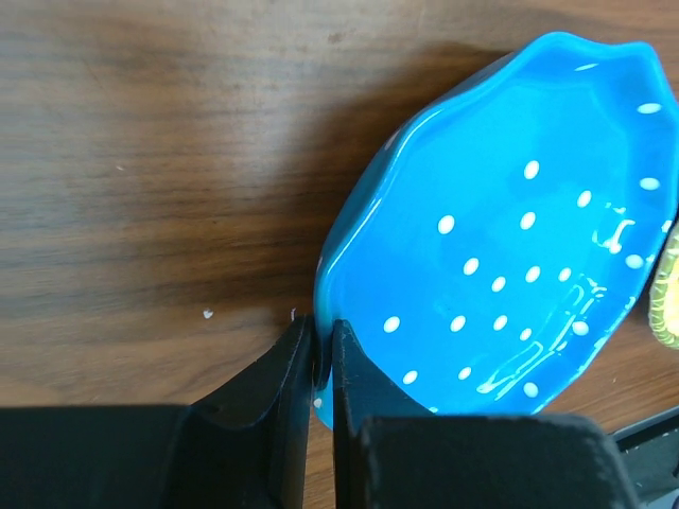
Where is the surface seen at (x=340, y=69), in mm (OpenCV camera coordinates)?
(-2, -62, 136)

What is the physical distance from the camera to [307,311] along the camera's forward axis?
0.173 metres

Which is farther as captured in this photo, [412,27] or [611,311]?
[611,311]

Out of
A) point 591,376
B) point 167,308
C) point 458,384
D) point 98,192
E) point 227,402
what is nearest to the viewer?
point 227,402

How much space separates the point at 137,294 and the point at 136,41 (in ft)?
0.261

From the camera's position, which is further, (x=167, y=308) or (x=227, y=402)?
(x=167, y=308)

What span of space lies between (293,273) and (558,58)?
0.404 ft

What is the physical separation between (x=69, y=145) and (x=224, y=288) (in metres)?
0.067

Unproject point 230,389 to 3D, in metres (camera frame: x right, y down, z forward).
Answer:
(-0.023, 0.027, 0.084)

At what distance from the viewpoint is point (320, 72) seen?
13.4 cm

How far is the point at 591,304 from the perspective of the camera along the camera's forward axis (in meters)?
0.225

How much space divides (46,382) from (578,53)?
218 mm

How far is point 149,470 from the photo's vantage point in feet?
0.109

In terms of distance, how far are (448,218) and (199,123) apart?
0.328ft

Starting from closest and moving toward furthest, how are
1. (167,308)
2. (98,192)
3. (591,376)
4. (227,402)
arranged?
(227,402) → (98,192) → (167,308) → (591,376)

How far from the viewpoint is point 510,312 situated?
20.9cm

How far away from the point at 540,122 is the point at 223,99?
12.3 cm

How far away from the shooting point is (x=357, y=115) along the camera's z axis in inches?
5.70

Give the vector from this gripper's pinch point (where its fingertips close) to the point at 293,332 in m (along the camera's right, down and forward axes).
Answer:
(-0.008, -0.002, -0.024)

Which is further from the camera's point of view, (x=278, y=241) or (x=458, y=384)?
(x=458, y=384)

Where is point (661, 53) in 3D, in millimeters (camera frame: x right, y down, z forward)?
(144, -93, 187)

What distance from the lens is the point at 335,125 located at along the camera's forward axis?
0.144 metres

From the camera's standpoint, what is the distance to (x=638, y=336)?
29.9 cm

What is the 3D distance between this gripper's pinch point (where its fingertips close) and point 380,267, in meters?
0.033

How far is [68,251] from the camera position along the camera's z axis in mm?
129

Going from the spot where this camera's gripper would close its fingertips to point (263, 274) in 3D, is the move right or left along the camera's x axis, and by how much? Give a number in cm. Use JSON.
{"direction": "left", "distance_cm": 2.3}

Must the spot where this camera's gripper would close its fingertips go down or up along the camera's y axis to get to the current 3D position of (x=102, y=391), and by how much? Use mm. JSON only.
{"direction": "down", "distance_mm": 26}
